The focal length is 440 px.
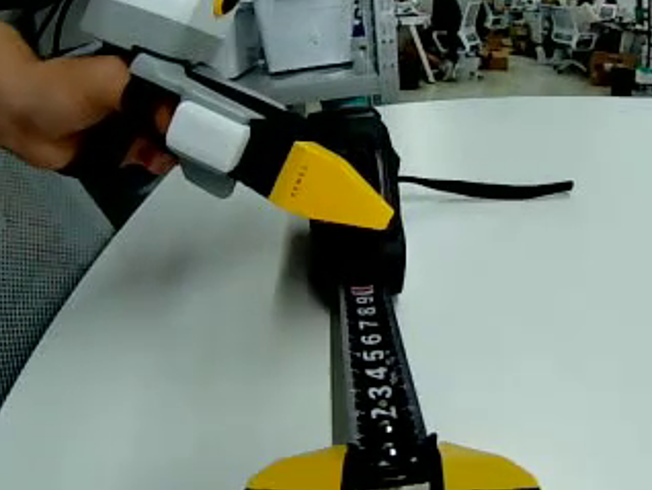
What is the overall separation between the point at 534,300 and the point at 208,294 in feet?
0.583

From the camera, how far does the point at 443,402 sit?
155 millimetres

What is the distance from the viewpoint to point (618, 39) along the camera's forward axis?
362.1 centimetres

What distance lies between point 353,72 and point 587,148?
78.3cm

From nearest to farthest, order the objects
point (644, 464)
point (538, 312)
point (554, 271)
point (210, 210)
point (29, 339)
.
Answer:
1. point (644, 464)
2. point (538, 312)
3. point (554, 271)
4. point (29, 339)
5. point (210, 210)

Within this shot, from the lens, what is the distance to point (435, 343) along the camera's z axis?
18.4cm

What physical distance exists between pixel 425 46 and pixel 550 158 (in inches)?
167.25

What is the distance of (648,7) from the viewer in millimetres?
3248

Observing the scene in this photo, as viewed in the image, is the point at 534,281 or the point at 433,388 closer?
the point at 433,388

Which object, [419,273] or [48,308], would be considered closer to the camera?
[419,273]

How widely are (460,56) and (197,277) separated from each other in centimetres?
451.1

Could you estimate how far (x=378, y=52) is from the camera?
94.5cm

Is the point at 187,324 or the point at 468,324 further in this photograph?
the point at 187,324

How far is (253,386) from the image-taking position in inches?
7.07

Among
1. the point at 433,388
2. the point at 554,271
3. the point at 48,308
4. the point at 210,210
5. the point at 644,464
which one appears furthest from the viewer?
the point at 210,210

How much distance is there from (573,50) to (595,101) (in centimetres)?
465.3

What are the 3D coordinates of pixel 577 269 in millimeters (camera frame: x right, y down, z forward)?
(136, 14, 207)

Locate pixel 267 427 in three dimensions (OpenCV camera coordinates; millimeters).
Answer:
(-25, 71, 160)

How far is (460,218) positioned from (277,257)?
0.121m

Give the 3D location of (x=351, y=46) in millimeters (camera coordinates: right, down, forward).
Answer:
(58, -564, 1141)

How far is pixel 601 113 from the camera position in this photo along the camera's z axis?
45.4cm

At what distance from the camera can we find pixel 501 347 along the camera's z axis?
17.3 centimetres

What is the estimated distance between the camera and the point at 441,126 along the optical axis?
458 mm
